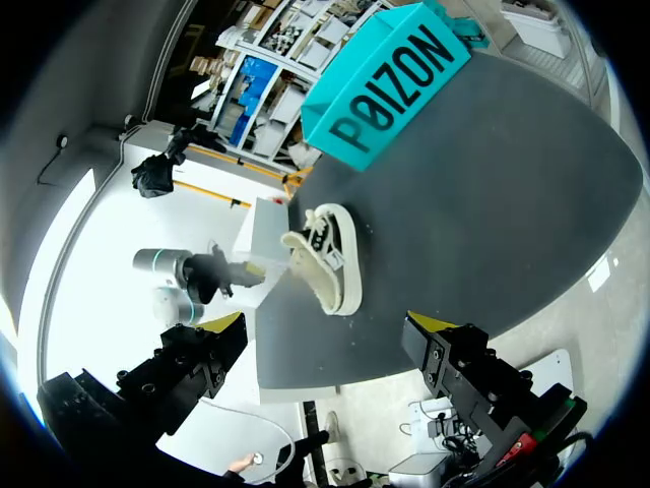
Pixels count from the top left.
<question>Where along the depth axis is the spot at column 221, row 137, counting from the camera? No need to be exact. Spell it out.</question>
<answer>Two hundred twenty-three centimetres.</answer>
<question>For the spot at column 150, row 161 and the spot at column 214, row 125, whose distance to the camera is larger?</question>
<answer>The spot at column 214, row 125.</answer>
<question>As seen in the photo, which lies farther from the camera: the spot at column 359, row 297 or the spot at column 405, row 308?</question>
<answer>The spot at column 359, row 297.</answer>
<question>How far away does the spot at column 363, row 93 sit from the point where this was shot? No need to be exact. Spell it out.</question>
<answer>Thirty-two centimetres.</answer>
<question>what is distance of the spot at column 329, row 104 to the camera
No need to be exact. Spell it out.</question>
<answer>Fifty-seven centimetres.</answer>
